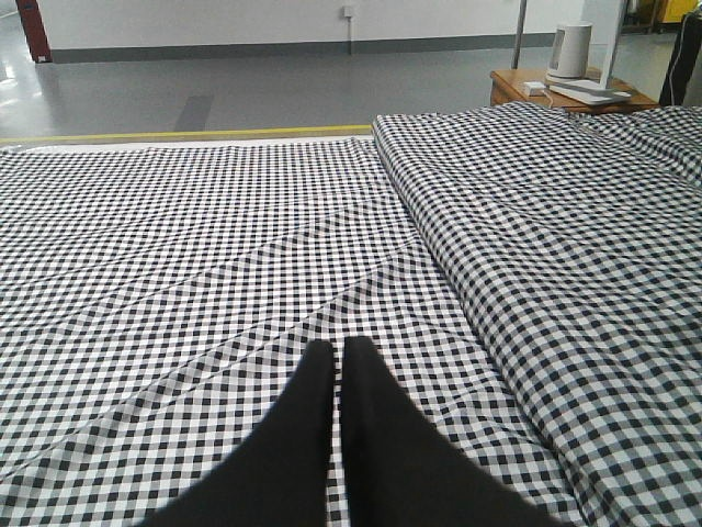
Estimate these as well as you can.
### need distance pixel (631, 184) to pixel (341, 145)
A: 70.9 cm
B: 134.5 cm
A

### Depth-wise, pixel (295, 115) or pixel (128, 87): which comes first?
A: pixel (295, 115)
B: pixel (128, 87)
A

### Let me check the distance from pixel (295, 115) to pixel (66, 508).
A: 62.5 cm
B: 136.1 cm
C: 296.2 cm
C

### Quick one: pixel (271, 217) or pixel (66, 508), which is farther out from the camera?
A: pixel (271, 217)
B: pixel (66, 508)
A

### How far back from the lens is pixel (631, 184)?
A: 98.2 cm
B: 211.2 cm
A

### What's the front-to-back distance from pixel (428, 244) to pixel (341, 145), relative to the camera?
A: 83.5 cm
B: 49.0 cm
B

